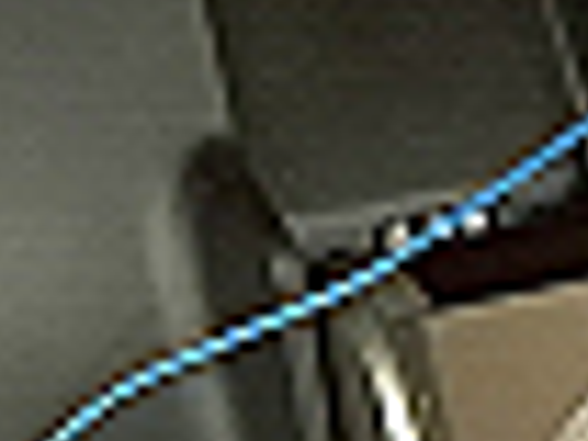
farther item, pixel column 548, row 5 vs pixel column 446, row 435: Pixel column 548, row 5.
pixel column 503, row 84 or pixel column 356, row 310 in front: Pixel column 356, row 310.
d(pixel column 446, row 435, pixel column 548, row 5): 26 centimeters.
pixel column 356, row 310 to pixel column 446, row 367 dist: 4 centimeters.
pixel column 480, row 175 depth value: 47 centimeters.
